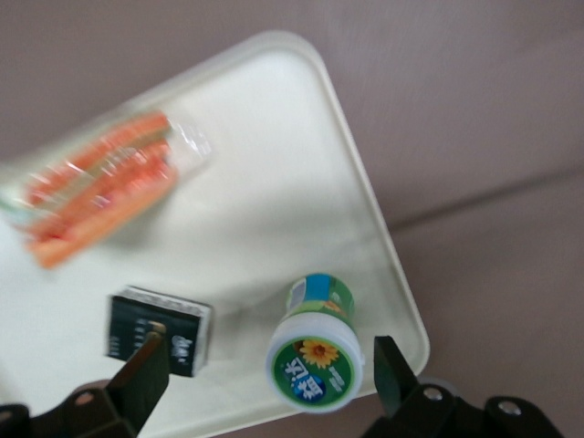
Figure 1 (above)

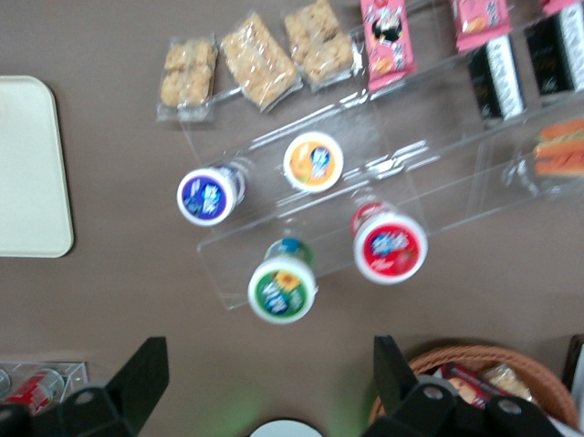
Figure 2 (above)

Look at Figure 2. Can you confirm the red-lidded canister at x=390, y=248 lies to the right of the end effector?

Yes.

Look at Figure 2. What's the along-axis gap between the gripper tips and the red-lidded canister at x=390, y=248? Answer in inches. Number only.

4.9

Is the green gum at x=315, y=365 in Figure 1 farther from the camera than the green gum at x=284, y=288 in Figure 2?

No.

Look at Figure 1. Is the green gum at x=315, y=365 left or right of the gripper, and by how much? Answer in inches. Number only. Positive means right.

+0.8

